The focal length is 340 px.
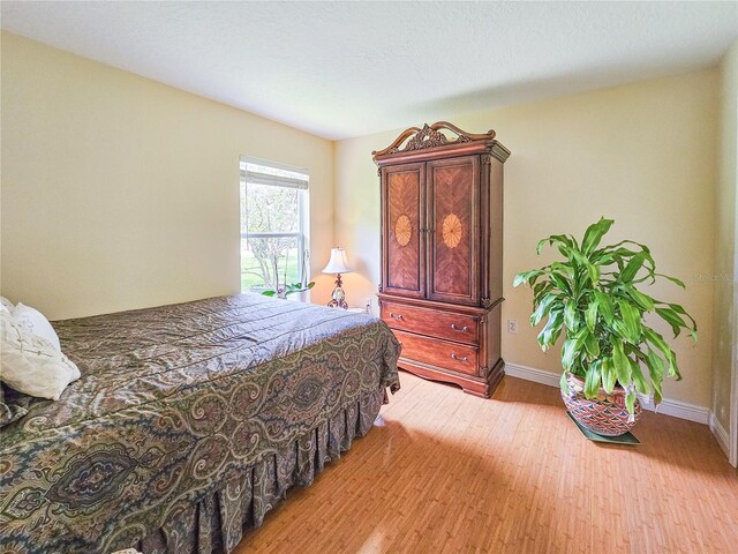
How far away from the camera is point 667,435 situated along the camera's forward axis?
2.18 metres

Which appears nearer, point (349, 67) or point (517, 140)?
point (349, 67)

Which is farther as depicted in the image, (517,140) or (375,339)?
(517,140)

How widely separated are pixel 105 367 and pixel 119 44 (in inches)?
73.1

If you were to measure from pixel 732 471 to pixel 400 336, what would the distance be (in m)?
2.17

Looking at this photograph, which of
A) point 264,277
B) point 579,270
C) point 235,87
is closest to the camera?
point 579,270

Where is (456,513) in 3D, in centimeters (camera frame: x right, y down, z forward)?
(40, 108, 158)

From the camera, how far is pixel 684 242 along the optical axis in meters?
2.34

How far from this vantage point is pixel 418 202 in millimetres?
2955

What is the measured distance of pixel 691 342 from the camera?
2357mm

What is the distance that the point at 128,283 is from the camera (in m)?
2.40

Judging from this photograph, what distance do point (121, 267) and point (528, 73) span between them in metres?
3.09

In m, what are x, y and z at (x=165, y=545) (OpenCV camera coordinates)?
(-0.69, 0.91, 1.16)

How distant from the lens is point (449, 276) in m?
2.84

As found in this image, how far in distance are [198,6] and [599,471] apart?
3.14 meters

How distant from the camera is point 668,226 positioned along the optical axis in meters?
2.39

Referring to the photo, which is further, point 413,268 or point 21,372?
point 413,268

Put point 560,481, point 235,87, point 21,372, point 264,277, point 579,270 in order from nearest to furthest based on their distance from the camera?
1. point 21,372
2. point 560,481
3. point 579,270
4. point 235,87
5. point 264,277

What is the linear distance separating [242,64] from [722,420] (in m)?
3.70

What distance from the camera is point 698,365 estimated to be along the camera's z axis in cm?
235

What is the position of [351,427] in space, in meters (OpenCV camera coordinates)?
(-0.10, 0.88, 2.02)

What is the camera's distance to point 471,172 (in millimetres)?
2652

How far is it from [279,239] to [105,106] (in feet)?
5.64
